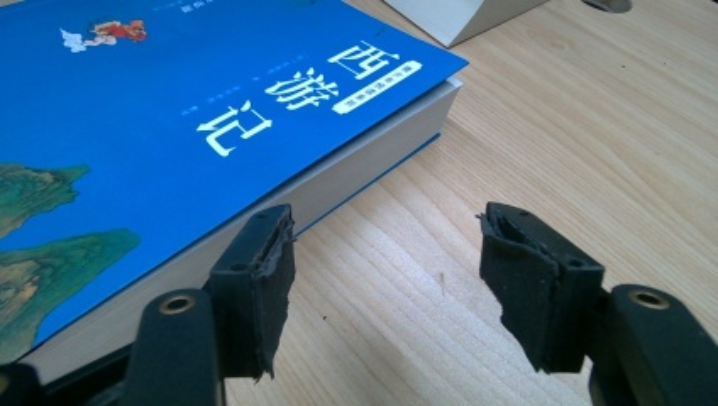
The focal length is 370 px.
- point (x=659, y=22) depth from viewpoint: 287 mm.
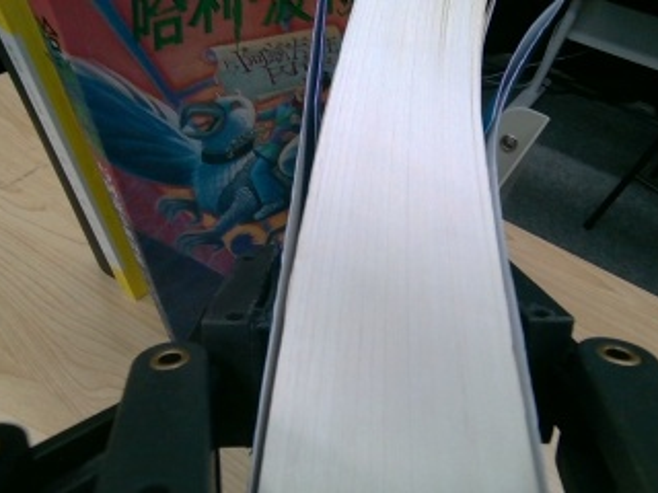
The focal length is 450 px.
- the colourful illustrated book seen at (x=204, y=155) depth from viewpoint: 234 mm.
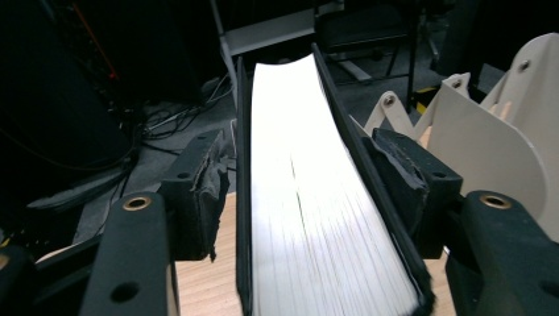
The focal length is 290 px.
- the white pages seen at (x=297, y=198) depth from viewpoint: 86 mm.
